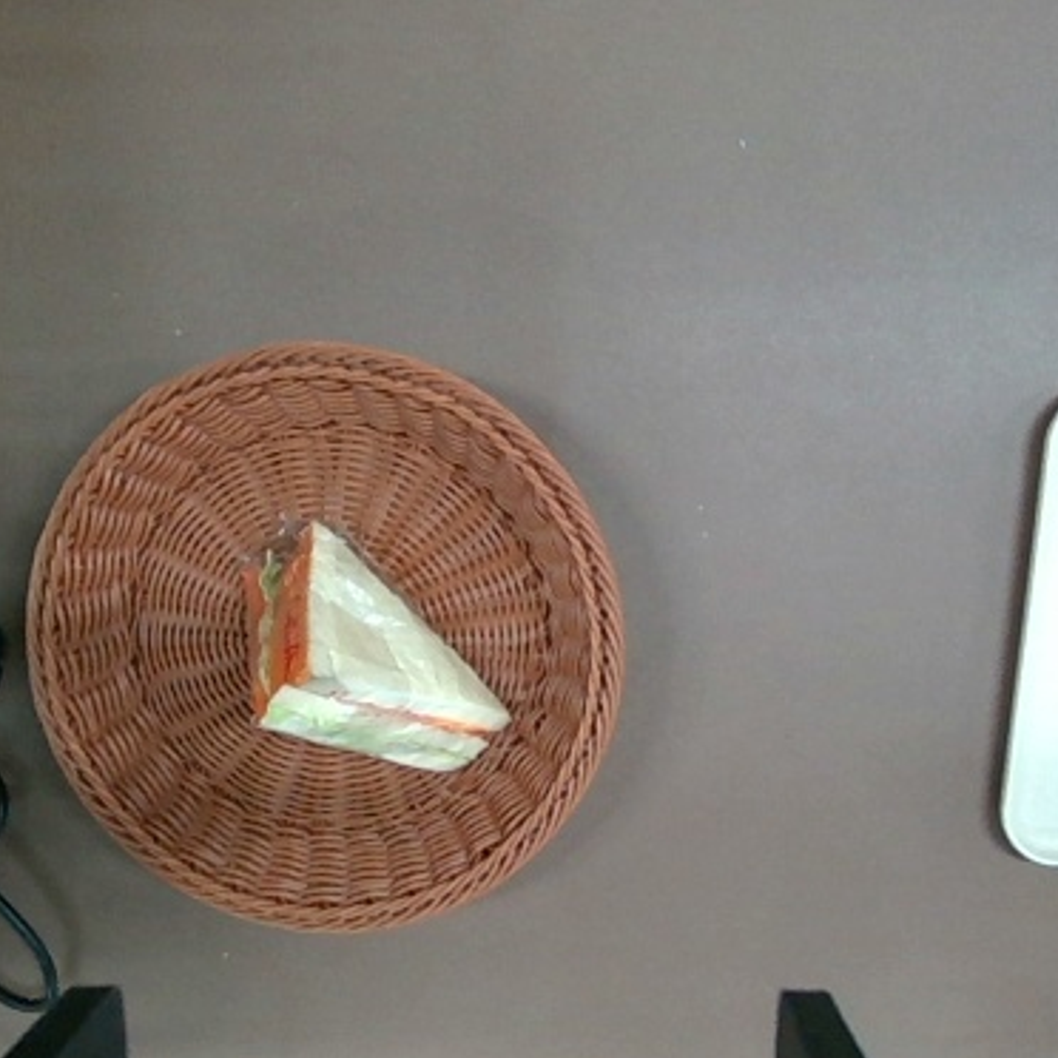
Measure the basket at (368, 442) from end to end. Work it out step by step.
Actual size ≈ 28.8 cm
Edge pixels: (29, 637), (621, 637)
Apparent size = 621 - 29 = 592 px
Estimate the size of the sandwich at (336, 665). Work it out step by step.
Actual size ≈ 13.5 cm
Edge pixels: (248, 577), (439, 768)
Apparent size = √((439 - 248)² + (768 - 577)²) = 270 px
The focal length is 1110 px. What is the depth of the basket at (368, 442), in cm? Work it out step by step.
Depth = focal length · actual size / apparent size = 1110 · 28.8 / 592 = 54.0 cm
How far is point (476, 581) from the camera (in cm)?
57.2
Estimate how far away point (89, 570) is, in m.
0.546
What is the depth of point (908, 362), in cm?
57.0
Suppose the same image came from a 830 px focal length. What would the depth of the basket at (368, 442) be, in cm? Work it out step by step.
Depth = focal length · actual size / apparent size = 830 · 28.8 / 592 = 40.4 cm
